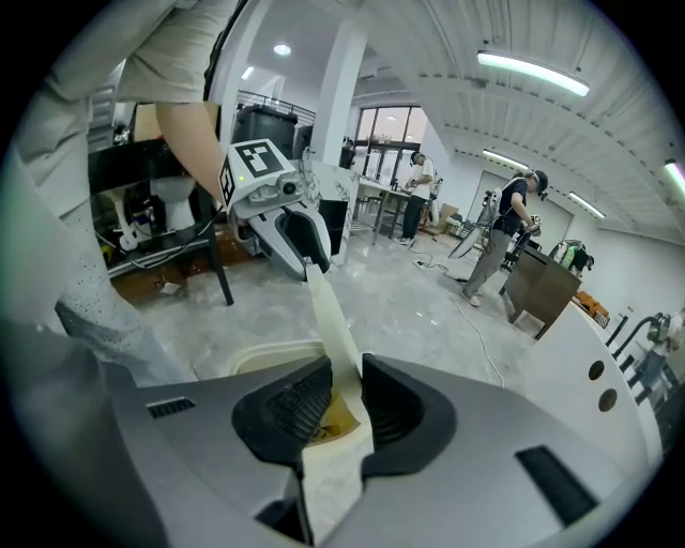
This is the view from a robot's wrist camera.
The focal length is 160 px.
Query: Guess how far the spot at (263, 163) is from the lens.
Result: 17 cm
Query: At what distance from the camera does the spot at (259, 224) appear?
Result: 18 cm
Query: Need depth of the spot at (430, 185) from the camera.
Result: 212 cm
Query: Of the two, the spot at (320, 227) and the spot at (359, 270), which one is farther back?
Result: the spot at (359, 270)
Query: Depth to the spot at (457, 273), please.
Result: 205 cm
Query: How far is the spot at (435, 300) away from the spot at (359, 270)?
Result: 75 cm
